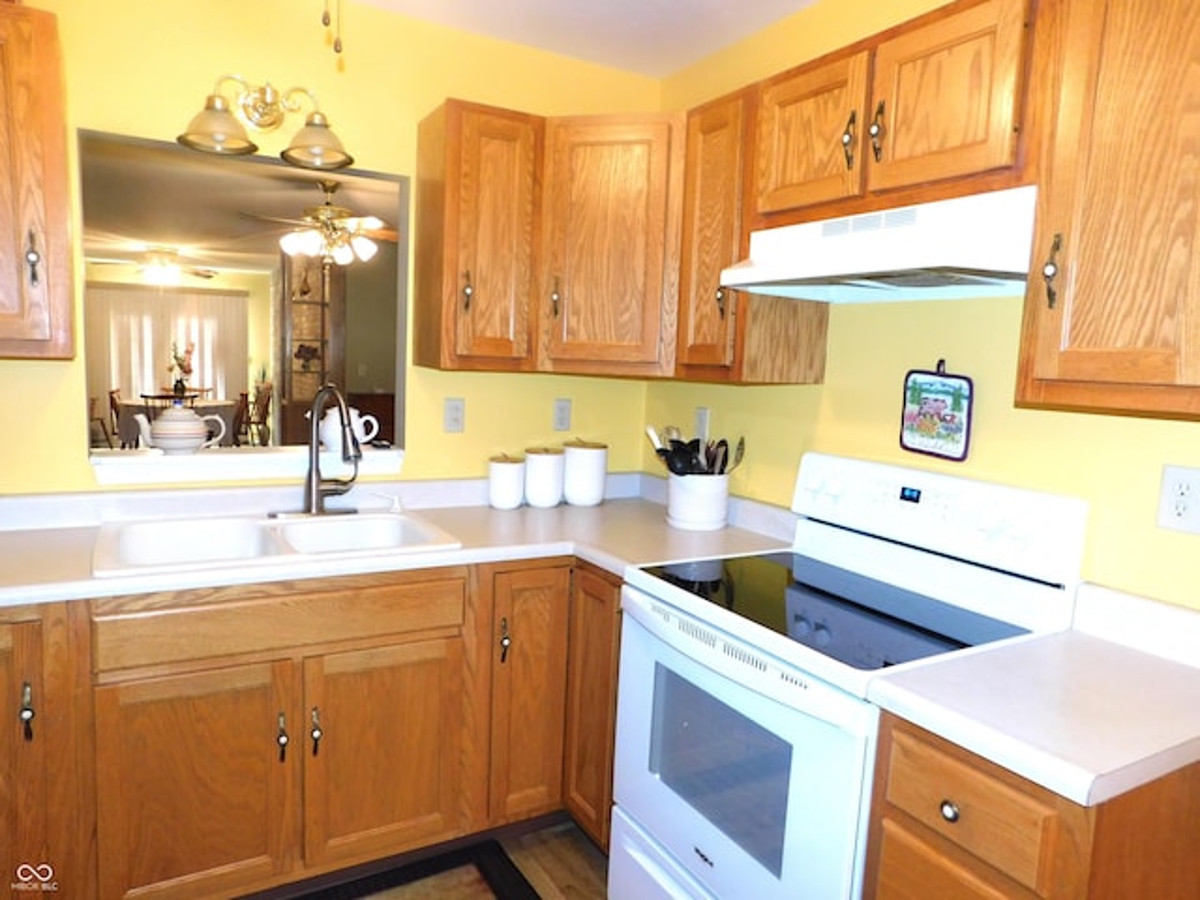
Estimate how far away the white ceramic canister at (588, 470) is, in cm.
258.8
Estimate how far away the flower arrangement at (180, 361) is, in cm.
464.1
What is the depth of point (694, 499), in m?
2.324
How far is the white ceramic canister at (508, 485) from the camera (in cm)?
250.0
